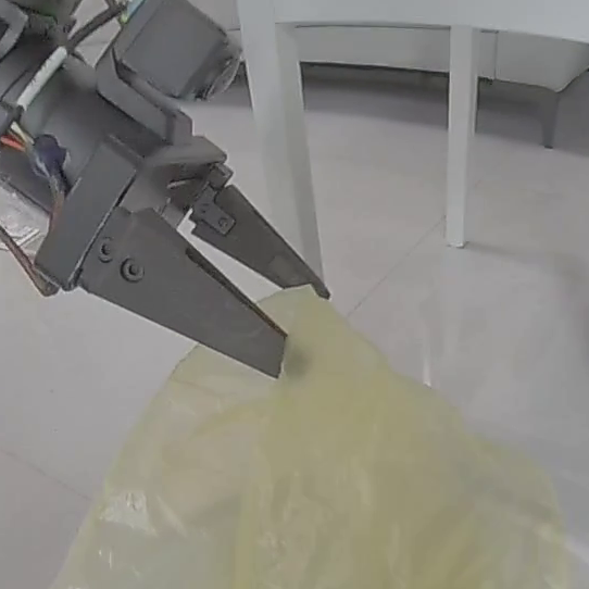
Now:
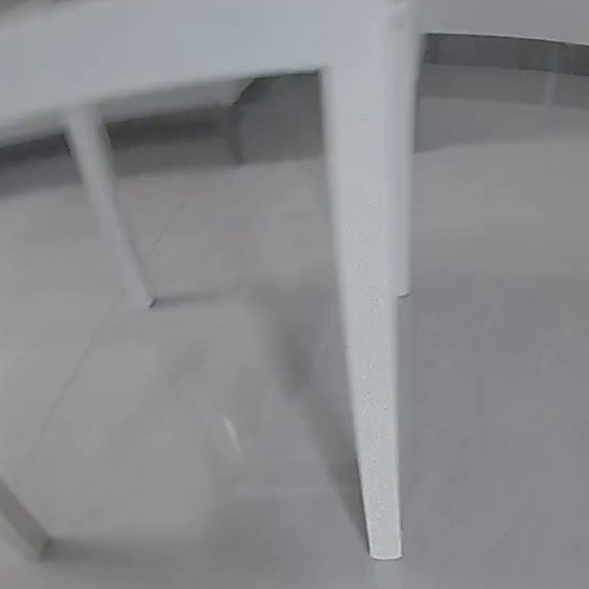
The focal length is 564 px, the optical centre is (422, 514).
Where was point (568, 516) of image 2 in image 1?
out of view
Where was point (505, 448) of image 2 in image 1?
out of view
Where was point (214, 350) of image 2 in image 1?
[518, 304]
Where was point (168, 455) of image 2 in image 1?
[467, 380]
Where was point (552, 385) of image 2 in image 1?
out of view
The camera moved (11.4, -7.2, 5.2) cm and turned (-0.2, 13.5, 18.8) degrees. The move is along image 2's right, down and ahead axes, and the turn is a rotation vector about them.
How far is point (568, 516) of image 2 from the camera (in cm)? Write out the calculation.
Same point in image 1: out of view, so can't triangulate
Depth by eye ~ 48.8 cm
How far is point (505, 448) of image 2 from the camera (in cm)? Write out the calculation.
Same point in image 1: out of view, so can't triangulate
Depth by eye ~ 53.3 cm
